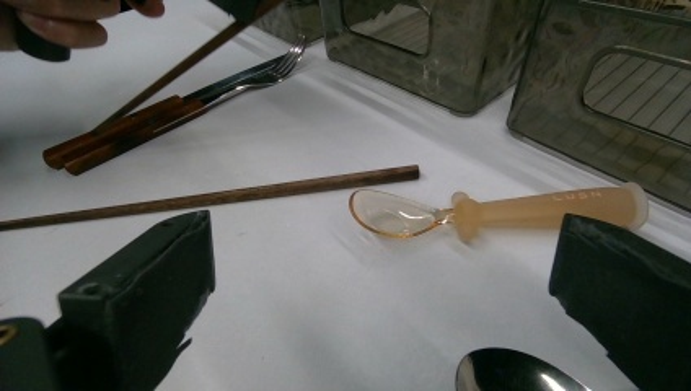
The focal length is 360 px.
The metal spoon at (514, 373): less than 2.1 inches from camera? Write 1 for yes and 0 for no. 0
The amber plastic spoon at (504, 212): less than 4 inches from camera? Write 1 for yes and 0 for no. 0
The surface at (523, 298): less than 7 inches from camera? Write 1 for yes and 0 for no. 1
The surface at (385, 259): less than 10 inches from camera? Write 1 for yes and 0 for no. 1
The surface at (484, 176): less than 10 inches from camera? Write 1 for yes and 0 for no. 1
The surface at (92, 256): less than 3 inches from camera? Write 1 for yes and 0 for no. 0
